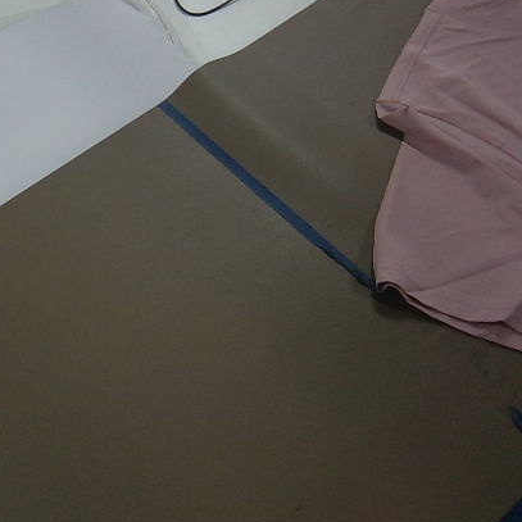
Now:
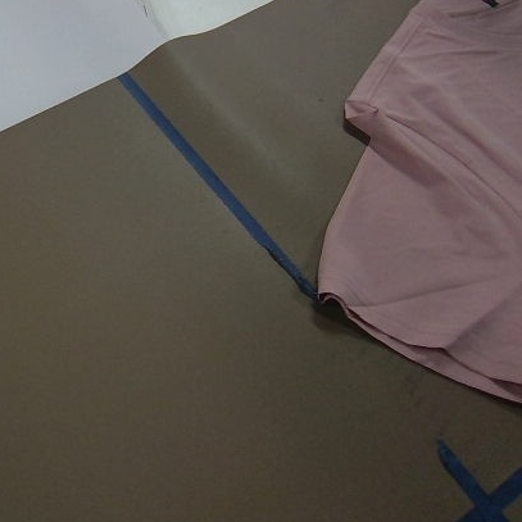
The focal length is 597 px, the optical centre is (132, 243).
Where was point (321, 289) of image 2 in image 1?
[378, 279]
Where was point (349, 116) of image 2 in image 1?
[381, 115]
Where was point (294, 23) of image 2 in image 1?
[317, 35]
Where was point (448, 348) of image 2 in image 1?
[507, 320]
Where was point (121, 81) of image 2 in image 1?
[161, 109]
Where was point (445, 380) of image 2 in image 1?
[508, 351]
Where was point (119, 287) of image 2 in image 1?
[189, 298]
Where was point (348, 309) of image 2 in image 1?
[406, 295]
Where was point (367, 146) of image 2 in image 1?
[402, 142]
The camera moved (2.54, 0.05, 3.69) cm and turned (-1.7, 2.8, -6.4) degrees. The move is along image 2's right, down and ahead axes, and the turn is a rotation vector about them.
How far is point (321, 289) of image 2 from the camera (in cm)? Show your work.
In image 1: (378, 279)
Lens distortion: small
Corrected for the turn = (378, 279) rotated by (1.7, -2.8, 6.4) degrees = (340, 286)
Disparity in x = 340 - 321 = 19 px
Pixels from centre = 340 - 132 = 208 px
Depth = (focal length * move right - pixels from centre * move ahead) / disparity = (597 * 2.54 - 208 * 3.69) / 19 = (1516.38 - 767.52) / 19 = 748.86 / 19 = 39.4 cm
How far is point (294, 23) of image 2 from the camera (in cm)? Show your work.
In image 1: (317, 35)
Lens distortion: small
Corrected for the turn = (317, 35) rotated by (1.7, -2.8, 6.4) degrees = (310, 39)
Disparity in x = 310 - 294 = 16 px
Pixels from centre = 310 - 132 = 178 px
Depth = (focal length * move right - pixels from centre * move ahead) / disparity = (597 * 2.54 - 178 * 3.69) / 16 = (1516.38 - 656.82) / 16 = 859.56 / 16 = 53.7 cm
